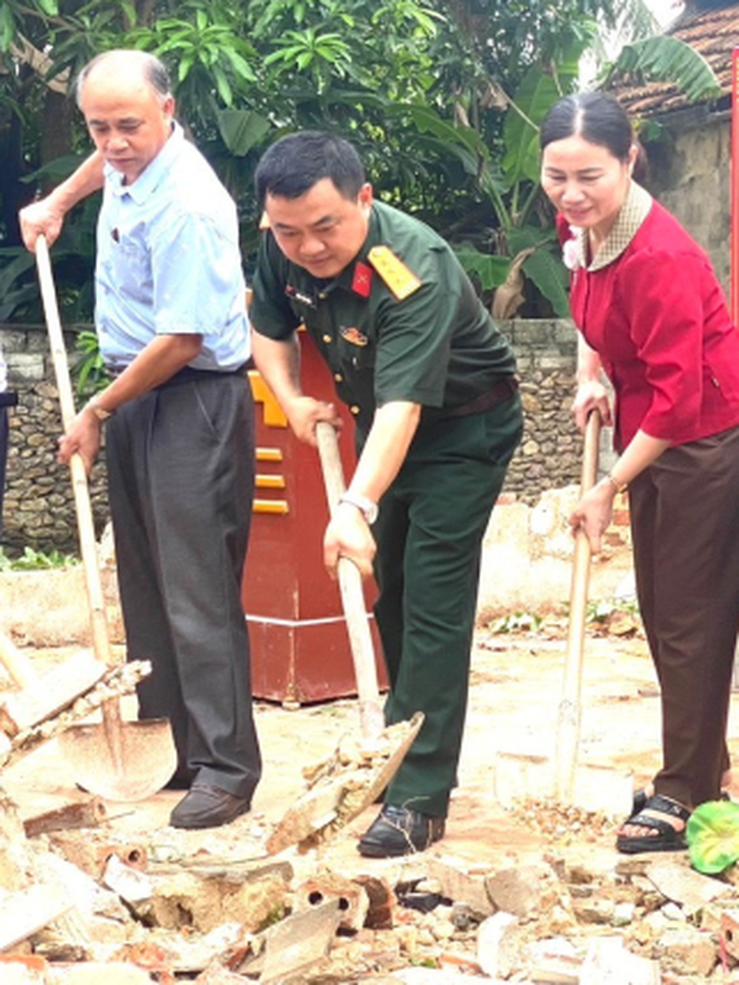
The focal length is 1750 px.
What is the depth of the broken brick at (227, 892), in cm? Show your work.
Endpoints: (146, 906), (289, 893)
Real size ≈ 30.4 cm
Size in the image = √((289 − 146)² + (906 − 893)²) = 144 px
Distance from the camera = focal length × real size / size in the image = 1750 × 30.4 / 144 = 369.4 cm
